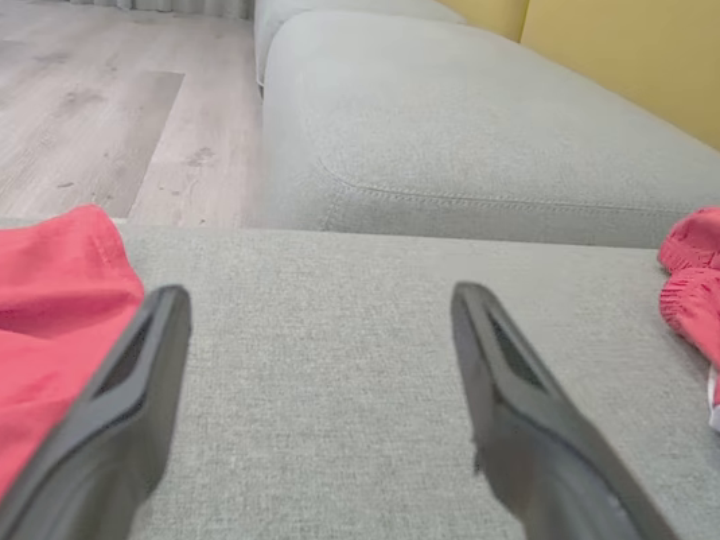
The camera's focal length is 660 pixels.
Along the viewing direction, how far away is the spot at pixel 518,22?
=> 1.65 m
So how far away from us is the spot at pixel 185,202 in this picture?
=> 1.32 m
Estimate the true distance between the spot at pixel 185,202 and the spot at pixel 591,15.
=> 0.89 m
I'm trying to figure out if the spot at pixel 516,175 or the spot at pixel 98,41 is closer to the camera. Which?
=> the spot at pixel 516,175
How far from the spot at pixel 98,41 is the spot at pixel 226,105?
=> 0.99 m
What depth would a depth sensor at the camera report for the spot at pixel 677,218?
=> 0.67 m
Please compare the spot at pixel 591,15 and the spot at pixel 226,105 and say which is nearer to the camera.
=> the spot at pixel 591,15
